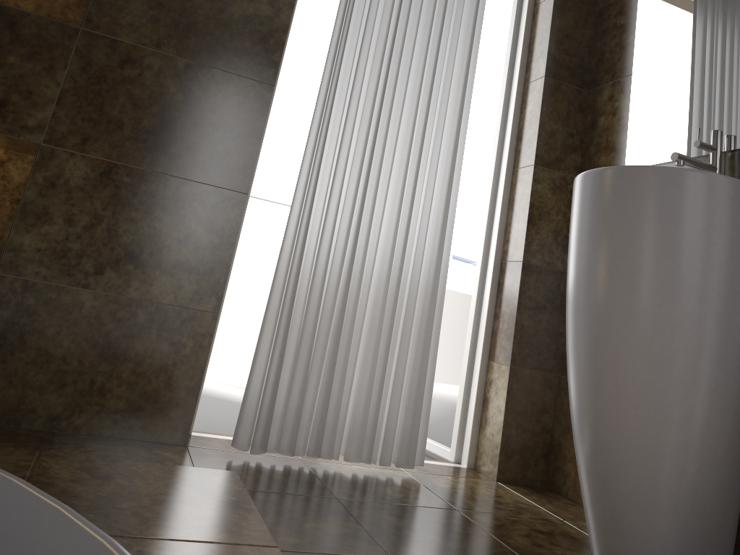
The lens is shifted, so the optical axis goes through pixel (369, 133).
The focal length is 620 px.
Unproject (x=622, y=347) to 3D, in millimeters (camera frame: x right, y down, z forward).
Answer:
(575, 486, 1422)

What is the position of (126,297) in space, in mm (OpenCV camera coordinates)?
(-677, 454, 1733)

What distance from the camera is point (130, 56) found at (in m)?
1.86

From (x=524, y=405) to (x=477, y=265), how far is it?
0.51 metres

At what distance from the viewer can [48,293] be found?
167 centimetres

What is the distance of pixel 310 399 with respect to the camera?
1.80m

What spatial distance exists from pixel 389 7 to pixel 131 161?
3.20 feet

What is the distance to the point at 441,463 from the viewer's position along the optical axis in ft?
6.99

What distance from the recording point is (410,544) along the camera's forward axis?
4.27ft

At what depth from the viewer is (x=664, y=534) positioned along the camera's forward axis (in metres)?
1.34

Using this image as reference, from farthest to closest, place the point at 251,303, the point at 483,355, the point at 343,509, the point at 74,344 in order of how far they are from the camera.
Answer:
the point at 251,303
the point at 483,355
the point at 74,344
the point at 343,509

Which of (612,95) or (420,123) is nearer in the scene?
(420,123)

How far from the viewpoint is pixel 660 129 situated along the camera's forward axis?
6.69 ft

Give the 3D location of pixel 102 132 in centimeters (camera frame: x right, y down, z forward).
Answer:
(-77, 0, 179)

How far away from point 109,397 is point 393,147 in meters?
1.10

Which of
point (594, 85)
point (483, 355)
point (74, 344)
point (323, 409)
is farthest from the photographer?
point (594, 85)

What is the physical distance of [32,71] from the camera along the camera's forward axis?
1756 mm

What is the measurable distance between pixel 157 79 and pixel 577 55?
159 centimetres

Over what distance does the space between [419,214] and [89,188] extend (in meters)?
1.01

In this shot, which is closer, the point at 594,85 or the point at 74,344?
the point at 74,344

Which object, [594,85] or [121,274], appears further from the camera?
[594,85]

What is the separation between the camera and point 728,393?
1.37 meters

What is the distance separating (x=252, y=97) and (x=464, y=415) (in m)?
1.35
